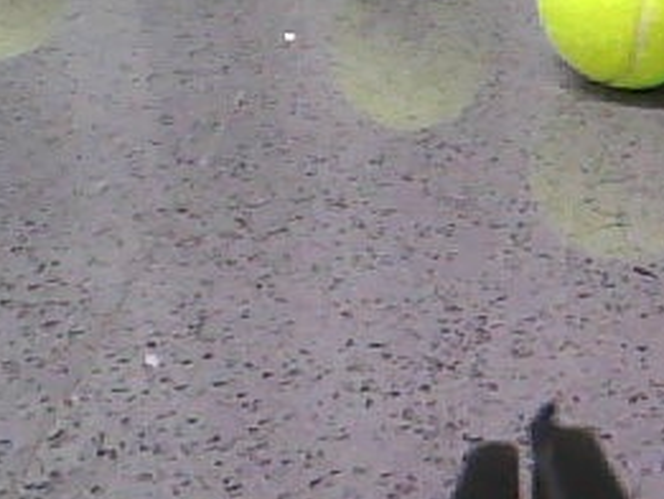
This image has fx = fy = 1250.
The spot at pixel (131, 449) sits 25.6 cm from the camera.
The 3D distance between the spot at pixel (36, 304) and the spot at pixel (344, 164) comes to 10.0 cm.
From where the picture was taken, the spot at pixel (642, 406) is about 25.9 cm away.
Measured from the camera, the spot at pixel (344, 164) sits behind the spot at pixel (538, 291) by 6.3 cm.
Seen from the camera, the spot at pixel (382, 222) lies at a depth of 33.2 cm.
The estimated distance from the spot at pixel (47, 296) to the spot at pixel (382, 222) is 8.5 cm.
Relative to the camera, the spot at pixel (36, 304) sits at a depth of 30.3 cm.
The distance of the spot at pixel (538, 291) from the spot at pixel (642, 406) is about 5.0 cm.
